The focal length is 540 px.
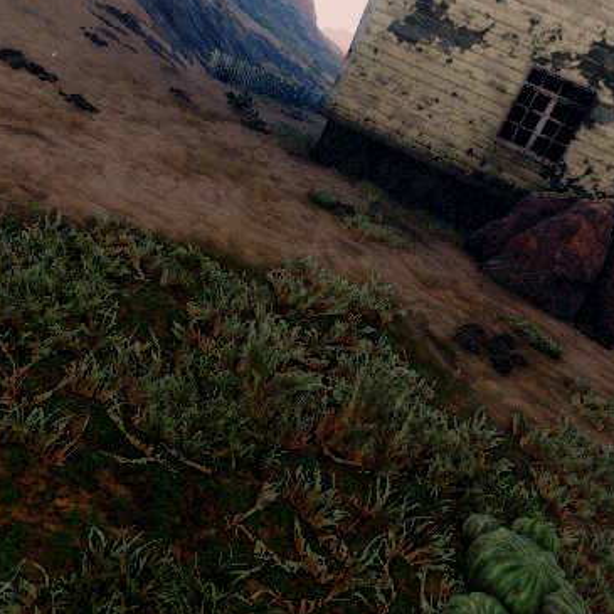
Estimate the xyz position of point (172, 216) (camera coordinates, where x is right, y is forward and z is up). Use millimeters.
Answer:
(-1086, 4417, 749)

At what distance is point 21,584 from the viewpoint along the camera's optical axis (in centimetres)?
138

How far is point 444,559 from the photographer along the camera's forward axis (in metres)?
1.99

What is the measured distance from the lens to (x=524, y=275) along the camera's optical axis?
733 cm

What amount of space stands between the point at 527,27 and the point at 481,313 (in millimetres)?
6817

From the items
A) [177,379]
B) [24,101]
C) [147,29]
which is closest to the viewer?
[177,379]

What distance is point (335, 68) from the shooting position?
5639 centimetres

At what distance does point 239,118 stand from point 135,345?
11021mm

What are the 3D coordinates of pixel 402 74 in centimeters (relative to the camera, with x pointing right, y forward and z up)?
(191, 1036, 461)

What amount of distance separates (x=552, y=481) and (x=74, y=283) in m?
2.67

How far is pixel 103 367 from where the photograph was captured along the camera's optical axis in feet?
7.40

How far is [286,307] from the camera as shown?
3688mm

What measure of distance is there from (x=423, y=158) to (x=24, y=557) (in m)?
10.3

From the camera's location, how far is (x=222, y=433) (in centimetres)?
203

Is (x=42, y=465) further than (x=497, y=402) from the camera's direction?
No

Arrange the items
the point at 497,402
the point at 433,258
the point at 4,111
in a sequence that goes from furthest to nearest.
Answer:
the point at 433,258 → the point at 4,111 → the point at 497,402

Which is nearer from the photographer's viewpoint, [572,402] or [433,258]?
[572,402]

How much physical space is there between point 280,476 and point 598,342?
6.02 m

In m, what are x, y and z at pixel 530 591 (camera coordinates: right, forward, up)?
(0.75, 1.80, -0.94)

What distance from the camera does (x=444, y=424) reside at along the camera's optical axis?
113 inches

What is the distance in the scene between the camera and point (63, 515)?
1.61 meters

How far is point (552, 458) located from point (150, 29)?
14.8m

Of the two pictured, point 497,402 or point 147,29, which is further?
point 147,29
